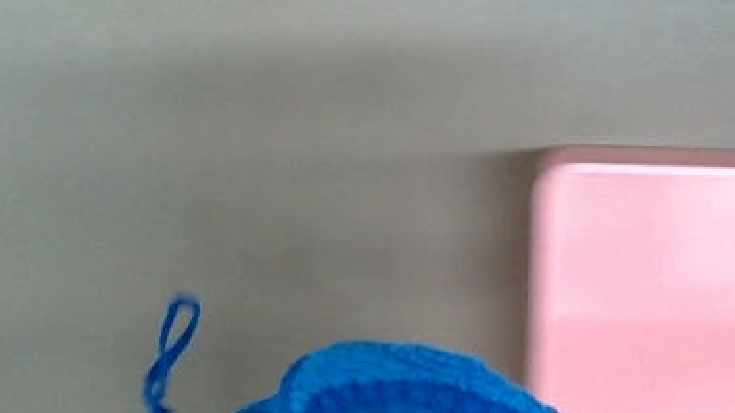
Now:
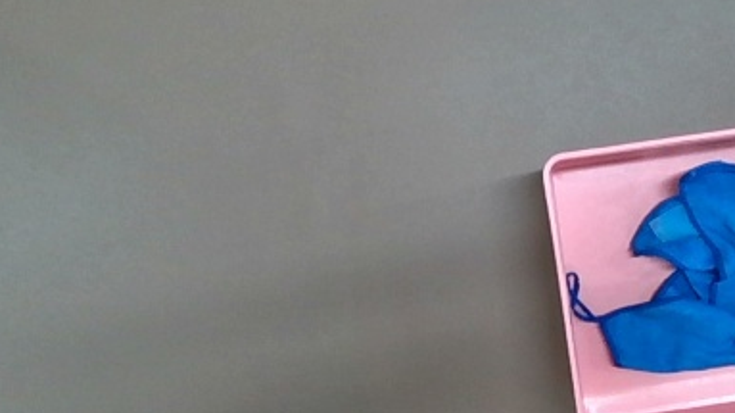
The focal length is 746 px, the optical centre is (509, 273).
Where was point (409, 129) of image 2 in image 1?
[347, 54]
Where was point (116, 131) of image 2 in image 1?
out of view
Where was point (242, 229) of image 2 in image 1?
[76, 158]
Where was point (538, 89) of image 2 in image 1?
[552, 29]
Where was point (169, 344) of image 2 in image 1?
out of view
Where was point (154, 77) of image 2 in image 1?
out of view
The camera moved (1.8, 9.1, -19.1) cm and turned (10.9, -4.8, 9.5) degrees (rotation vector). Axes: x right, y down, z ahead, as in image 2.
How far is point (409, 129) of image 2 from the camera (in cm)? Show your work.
Same point in image 1: (347, 54)
Lens distortion: small
With the camera's turn undone = (347, 54) rotated by (-10.9, 4.8, -9.5) degrees = (395, 226)
Disparity in y = 226 - 129 = 97 px
Pixels from centre = 226 - 273 = -47 px
Depth = (focal length * move down - pixels from centre * move ahead) / disparity = (746 * 9.1 - (-47) * (-19.1)) / 97 = (6788.6 - 897.7) / 97 = 5890.9 / 97 = 60.7 cm
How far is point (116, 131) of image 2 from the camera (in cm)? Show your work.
Same point in image 1: out of view, so can't triangulate
Estimated depth: about 60.6 cm
